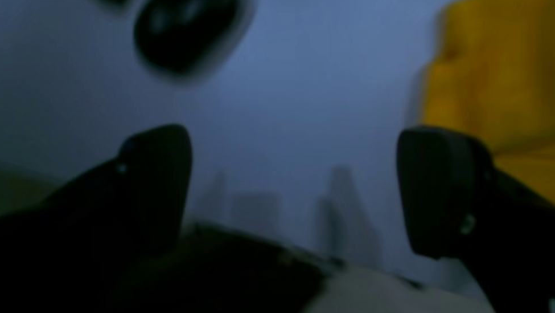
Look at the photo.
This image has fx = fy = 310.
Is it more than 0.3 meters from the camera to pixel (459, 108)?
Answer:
No
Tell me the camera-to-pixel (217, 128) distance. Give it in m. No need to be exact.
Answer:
0.28
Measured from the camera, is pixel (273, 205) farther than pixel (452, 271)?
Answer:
Yes
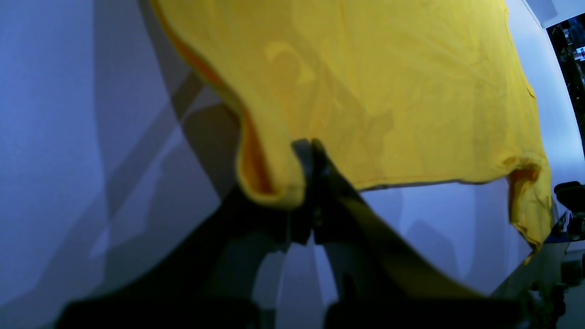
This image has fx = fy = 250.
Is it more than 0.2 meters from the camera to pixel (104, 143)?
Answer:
No
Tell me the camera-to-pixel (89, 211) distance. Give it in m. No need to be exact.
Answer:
0.08
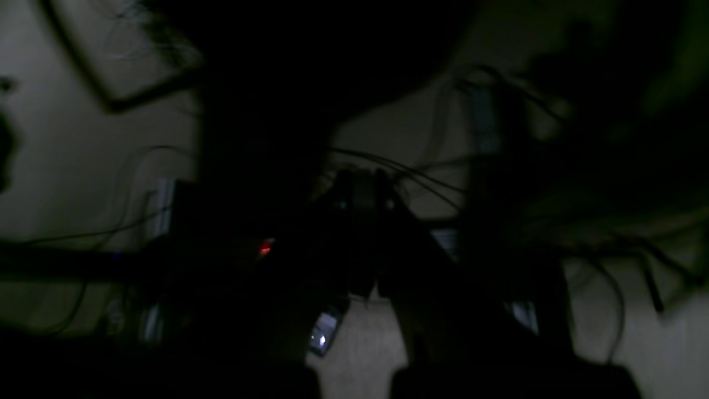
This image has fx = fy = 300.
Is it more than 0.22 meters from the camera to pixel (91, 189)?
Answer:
Yes
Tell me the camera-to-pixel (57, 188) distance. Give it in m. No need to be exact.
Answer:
0.31
